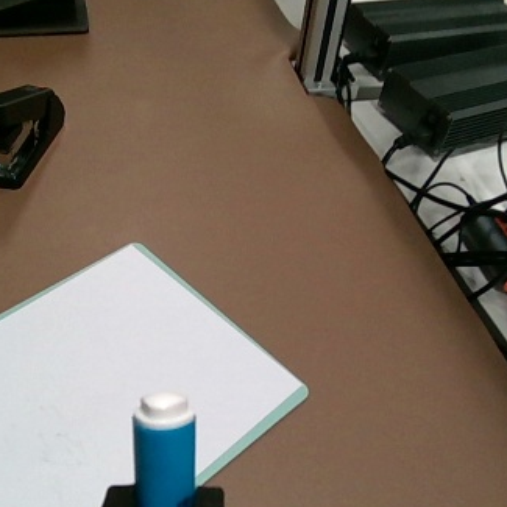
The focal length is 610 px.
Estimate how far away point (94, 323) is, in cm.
50.1
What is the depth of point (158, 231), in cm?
58.4
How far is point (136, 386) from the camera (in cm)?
46.3
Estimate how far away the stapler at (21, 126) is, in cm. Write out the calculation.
Actual size ≈ 8.2 cm
Edge pixels: (15, 90), (29, 171)
Size in pixels = √((29 - 15)² + (171 - 90)²) = 82 px
Depth = focal length × actual size / size in pixels = 610 × 8.2 / 82 = 61.0 cm
